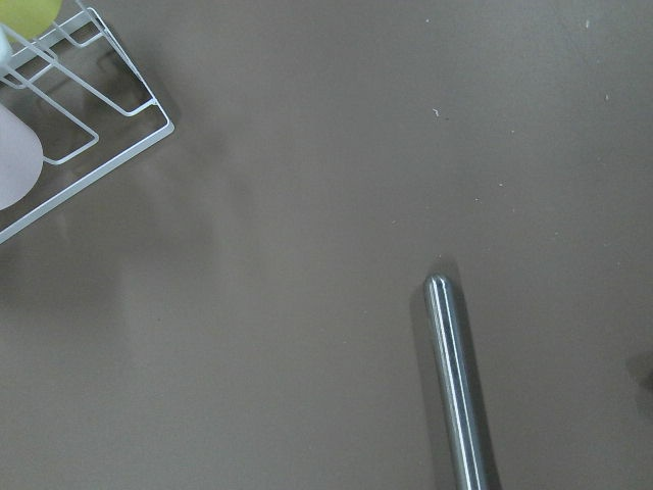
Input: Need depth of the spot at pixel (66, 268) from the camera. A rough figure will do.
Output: 399 millimeters
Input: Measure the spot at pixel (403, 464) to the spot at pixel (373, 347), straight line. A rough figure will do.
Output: 96 millimeters
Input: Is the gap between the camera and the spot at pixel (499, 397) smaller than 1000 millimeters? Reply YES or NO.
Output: YES
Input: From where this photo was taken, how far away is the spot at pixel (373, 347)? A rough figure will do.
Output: 394 millimeters
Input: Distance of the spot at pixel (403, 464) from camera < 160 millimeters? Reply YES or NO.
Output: NO
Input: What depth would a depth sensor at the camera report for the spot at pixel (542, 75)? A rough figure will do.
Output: 425 millimeters
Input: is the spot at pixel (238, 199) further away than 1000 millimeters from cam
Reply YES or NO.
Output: NO
